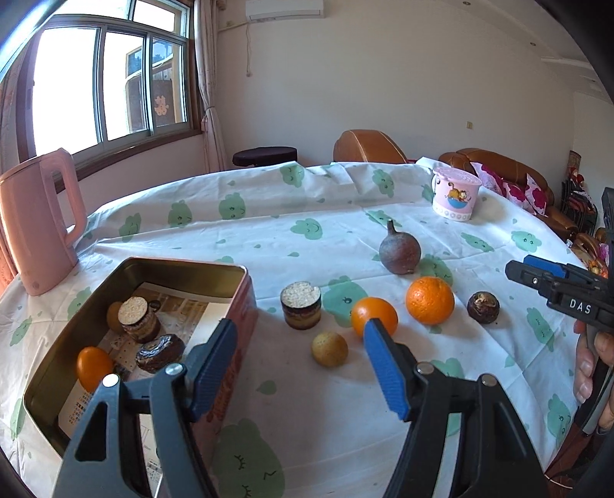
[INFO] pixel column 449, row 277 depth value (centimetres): 23
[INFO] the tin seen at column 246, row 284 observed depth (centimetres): 17
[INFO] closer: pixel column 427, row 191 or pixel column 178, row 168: pixel column 427, row 191
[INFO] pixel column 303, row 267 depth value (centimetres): 26
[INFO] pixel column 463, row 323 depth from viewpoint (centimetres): 18
